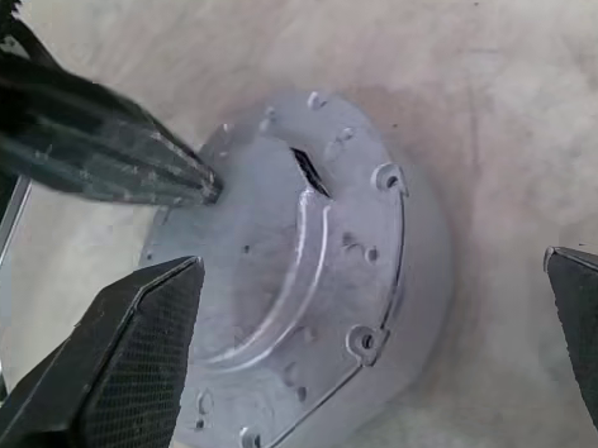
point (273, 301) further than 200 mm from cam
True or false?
false
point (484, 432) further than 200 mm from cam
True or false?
false
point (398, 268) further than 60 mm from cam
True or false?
true
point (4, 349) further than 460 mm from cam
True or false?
false
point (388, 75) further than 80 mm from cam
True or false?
true
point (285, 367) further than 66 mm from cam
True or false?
true
